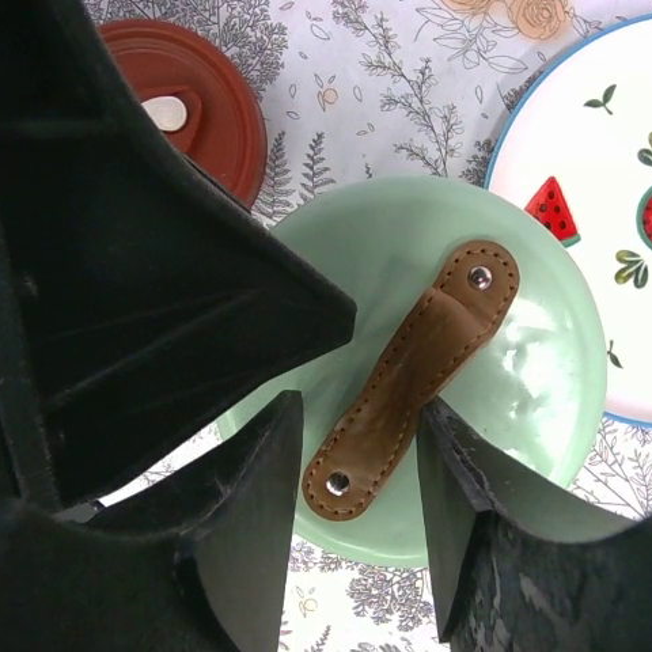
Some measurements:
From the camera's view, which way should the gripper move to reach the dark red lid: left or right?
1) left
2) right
1) left
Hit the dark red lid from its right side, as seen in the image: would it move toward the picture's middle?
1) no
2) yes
1) no
